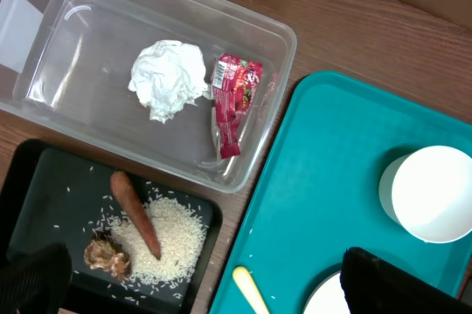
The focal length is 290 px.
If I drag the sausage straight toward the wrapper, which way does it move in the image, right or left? right
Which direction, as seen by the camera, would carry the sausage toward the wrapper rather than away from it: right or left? right
